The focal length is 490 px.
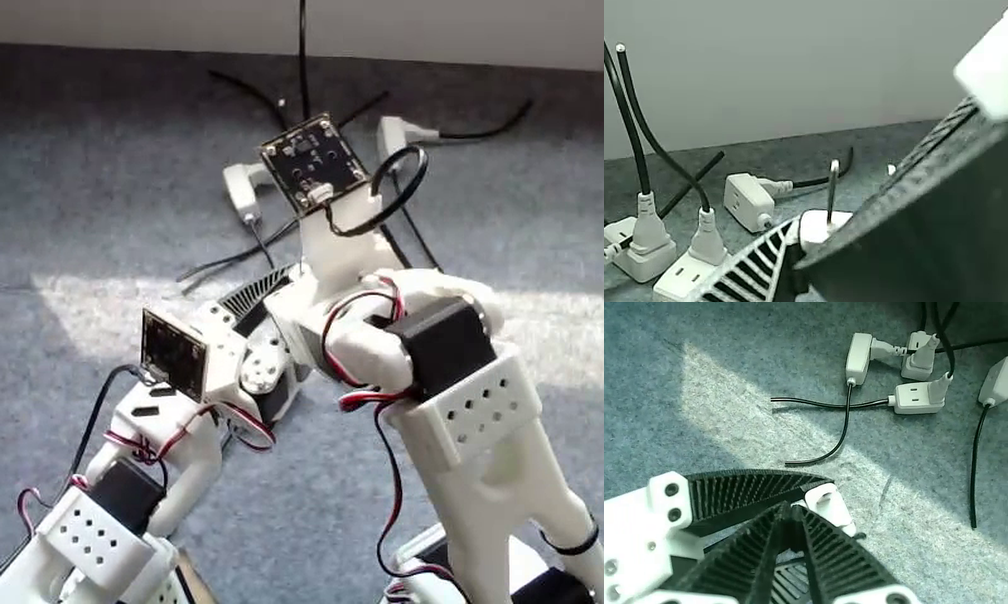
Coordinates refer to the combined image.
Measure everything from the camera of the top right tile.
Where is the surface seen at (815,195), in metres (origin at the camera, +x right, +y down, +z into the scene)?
(0.008, 0.041, 0.445)

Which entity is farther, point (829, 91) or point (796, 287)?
point (829, 91)

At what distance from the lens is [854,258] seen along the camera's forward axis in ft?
0.27

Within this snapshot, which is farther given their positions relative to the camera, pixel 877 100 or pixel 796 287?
pixel 877 100

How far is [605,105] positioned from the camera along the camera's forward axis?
17.14 inches

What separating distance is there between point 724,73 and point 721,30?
4.2cm

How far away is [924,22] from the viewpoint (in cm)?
54.8

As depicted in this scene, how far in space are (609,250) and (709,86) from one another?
201 millimetres

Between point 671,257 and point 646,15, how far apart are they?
7.92 inches

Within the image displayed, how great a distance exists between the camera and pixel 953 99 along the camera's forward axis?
0.63 m

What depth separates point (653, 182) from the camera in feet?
1.43

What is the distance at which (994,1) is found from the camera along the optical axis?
1.896 ft

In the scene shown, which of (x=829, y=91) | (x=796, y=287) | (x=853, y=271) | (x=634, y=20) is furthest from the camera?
(x=829, y=91)

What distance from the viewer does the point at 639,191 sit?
1.381ft

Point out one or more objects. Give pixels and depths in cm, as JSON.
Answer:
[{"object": "white two-prong plug", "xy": [819, 222], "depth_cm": 12.1}]

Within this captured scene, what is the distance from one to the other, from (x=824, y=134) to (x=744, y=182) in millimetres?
187

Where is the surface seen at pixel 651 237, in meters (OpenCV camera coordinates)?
(-0.098, 0.055, 0.323)

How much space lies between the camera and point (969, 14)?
570mm
